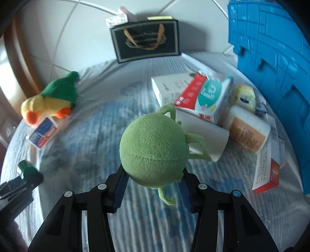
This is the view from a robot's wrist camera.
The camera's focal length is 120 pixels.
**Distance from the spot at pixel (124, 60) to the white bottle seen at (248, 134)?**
~20.3 inches

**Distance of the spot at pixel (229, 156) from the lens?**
~6.0 inches

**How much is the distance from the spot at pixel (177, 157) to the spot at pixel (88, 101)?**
~12.0 inches

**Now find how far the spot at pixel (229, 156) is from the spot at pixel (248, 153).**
~1.6 inches

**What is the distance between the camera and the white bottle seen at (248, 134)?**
~5.1 inches

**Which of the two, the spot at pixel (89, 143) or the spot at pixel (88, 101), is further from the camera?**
The spot at pixel (88, 101)

